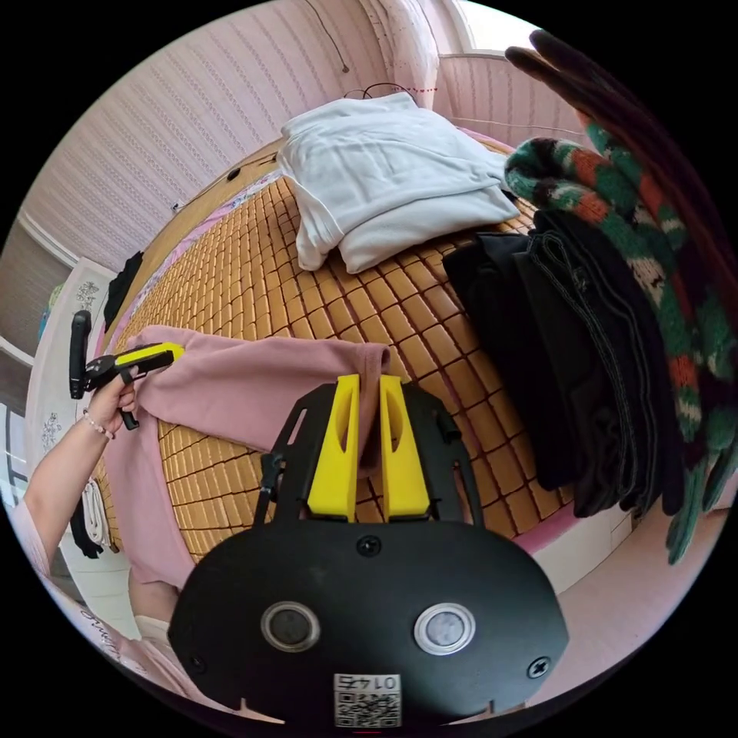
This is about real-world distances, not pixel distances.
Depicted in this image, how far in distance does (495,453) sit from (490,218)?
26.2 cm

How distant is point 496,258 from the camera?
0.160 m

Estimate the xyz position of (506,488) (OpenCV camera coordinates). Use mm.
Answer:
(116, 96, 147)

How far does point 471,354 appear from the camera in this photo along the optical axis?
0.185 m

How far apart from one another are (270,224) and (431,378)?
43.1 centimetres

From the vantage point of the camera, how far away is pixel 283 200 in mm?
378

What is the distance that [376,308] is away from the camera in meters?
0.223

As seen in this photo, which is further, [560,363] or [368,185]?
[368,185]

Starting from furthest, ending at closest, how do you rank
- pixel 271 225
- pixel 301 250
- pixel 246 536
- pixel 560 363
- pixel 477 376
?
pixel 271 225 → pixel 301 250 → pixel 477 376 → pixel 560 363 → pixel 246 536

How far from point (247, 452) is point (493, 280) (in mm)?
290

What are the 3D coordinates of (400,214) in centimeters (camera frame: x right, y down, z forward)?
(3.2, -17.6, 19.8)

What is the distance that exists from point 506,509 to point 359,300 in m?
0.253

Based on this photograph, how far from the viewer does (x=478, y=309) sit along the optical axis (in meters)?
0.174

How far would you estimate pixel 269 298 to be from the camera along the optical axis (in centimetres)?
27.4

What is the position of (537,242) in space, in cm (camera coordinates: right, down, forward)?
(13.3, -10.5, 12.1)

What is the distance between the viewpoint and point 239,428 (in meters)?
0.204

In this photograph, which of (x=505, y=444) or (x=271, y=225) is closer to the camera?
(x=505, y=444)

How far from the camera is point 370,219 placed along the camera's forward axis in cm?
20.3

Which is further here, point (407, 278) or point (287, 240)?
point (287, 240)

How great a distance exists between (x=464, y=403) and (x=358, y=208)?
0.235 metres

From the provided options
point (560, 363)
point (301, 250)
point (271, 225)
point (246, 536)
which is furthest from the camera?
point (271, 225)

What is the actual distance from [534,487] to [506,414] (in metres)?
0.072

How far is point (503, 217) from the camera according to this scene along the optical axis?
0.195 metres
